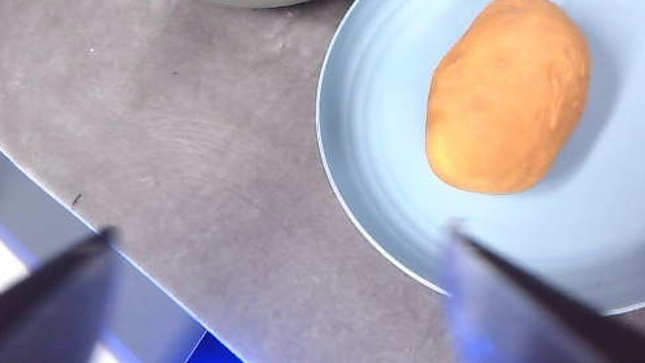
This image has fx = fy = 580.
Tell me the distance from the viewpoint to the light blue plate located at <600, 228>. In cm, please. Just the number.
25.5
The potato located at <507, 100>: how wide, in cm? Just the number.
6.0
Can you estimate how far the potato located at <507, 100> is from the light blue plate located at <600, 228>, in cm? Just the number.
7.5
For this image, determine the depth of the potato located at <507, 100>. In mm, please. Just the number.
234
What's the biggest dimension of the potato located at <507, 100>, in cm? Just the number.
8.8
